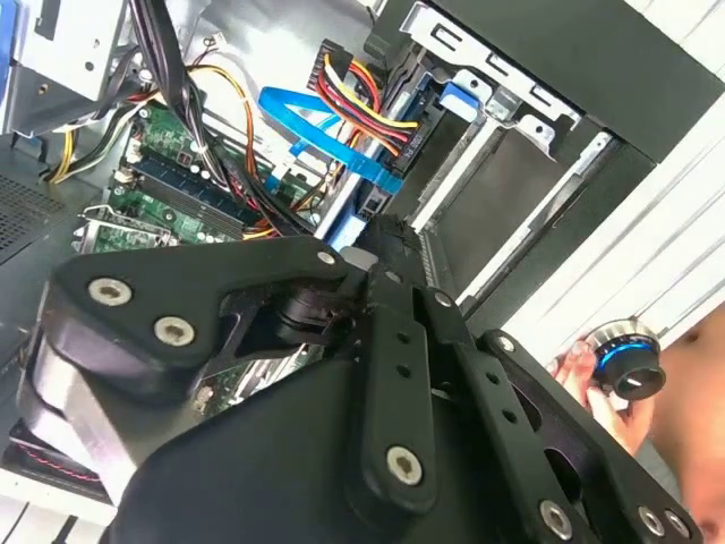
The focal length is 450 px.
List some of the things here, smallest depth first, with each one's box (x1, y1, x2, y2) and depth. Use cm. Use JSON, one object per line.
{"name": "multicolored wire bundle", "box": [316, 53, 418, 156], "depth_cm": 19.7}
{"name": "black cable bundle", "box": [130, 0, 312, 236], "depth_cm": 20.5}
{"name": "blue flat cable", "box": [259, 87, 402, 195], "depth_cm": 20.8}
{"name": "green circuit board", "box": [140, 104, 309, 203], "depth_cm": 34.2}
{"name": "green circuit board", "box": [93, 184, 236, 253], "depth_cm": 38.3}

